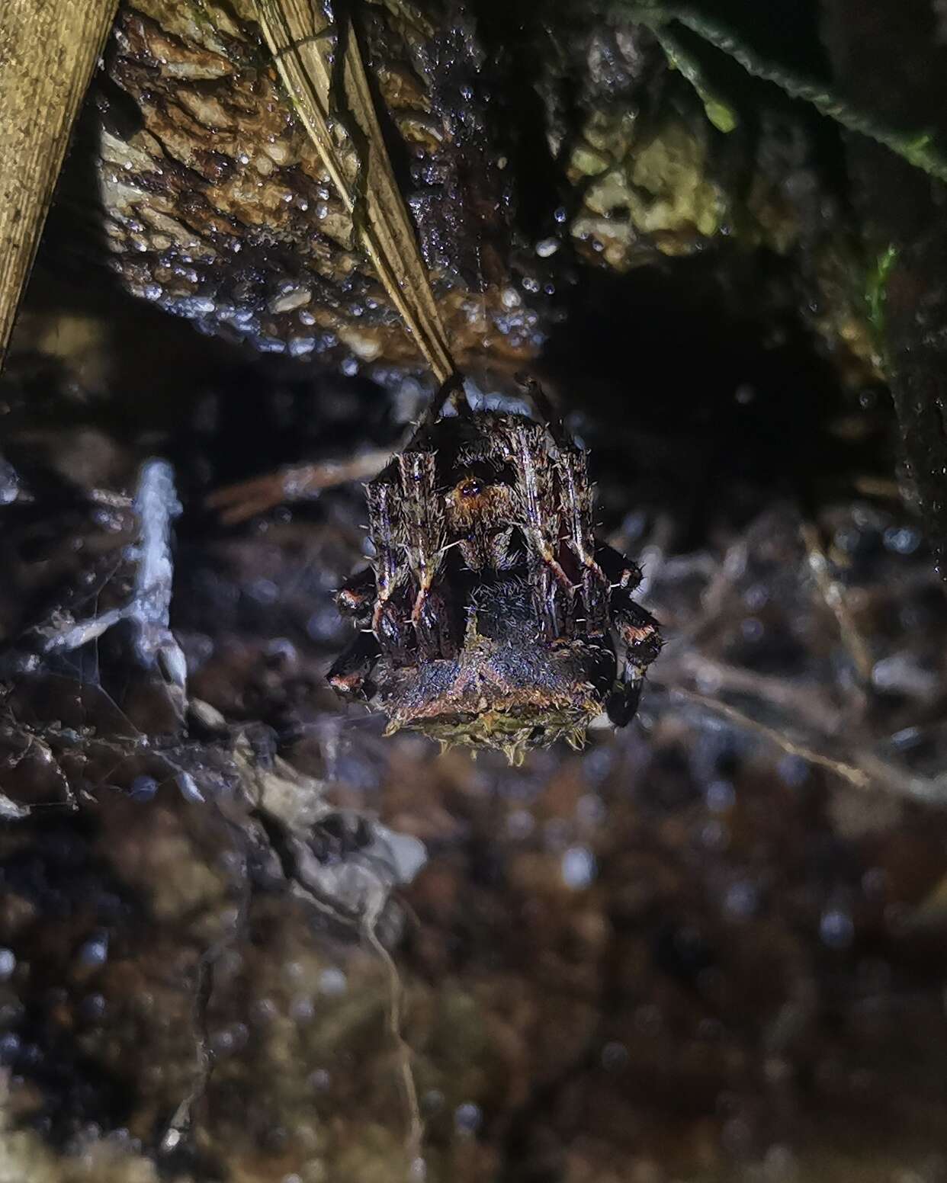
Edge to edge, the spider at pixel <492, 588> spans 1.8 centimeters.
